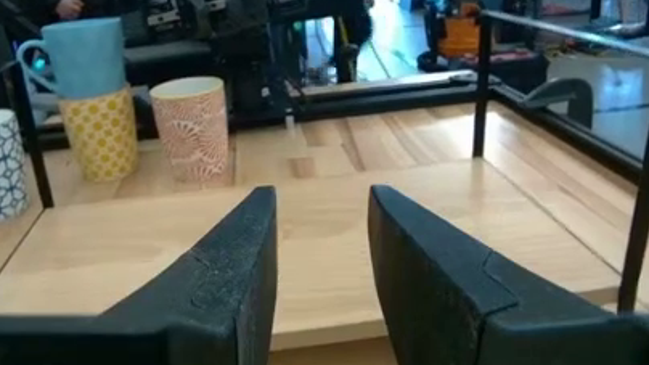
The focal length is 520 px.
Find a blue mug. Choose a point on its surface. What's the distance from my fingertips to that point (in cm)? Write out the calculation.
Where the fingertips would meet: pixel (330, 205), depth ≈ 10.9 cm
Blue mug: pixel (84, 42), depth ≈ 58.4 cm
Forward = object depth − fingertip depth = 58.4 − 10.9 = 47.5 cm
Right of the fingertips ≈ -23.1 cm
Down from the fingertips ≈ -10.2 cm
Total distance = √(forward² + right² + down²) = √(47.5² + (-23.1)² + (-10.2)²) = 53.8 cm
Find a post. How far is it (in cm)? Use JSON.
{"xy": [648, 185], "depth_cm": 28.7}
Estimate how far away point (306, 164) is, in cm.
61.7
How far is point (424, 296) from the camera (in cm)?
7.5
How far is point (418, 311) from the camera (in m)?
0.08
